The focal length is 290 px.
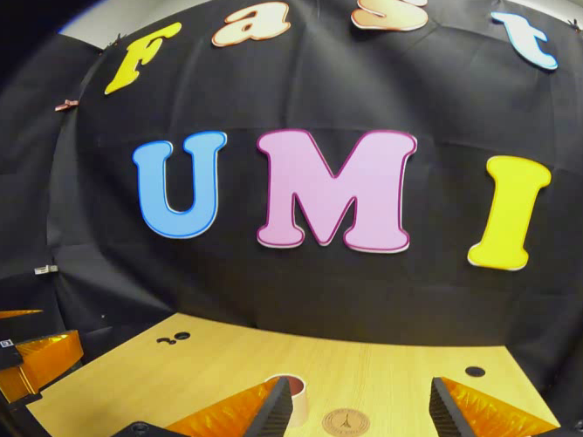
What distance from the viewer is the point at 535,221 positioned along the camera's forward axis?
1.527 ft

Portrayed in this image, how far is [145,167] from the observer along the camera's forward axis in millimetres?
749

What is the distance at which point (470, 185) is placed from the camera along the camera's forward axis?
1.690 feet

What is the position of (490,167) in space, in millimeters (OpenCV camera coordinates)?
(417, -147, 489)

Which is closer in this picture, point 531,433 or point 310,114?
point 531,433

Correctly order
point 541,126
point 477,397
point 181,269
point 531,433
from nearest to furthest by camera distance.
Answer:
point 531,433, point 477,397, point 541,126, point 181,269

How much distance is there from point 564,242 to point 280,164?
2.387ft

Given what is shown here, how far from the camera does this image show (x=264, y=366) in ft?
1.947

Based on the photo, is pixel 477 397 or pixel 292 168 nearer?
pixel 477 397

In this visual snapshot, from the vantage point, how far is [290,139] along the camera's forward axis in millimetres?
622

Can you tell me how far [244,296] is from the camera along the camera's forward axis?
76.1 centimetres

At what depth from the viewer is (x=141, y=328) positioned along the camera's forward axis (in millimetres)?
859

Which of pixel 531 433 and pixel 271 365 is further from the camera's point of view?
pixel 271 365

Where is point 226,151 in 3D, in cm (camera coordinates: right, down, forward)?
(-16.9, -19.3, 68.0)

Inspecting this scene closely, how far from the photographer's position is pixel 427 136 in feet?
1.744

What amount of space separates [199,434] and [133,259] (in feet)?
3.090

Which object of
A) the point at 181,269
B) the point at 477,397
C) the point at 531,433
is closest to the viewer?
the point at 531,433

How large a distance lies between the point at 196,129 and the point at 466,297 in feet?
2.792

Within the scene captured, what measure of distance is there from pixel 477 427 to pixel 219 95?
2.664 feet

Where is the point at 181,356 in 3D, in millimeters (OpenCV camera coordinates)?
(-327, 397, 641)

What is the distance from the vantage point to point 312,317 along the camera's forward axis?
2.315ft

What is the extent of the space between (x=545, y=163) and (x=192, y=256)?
0.962 metres

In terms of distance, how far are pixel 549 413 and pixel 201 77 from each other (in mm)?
1232
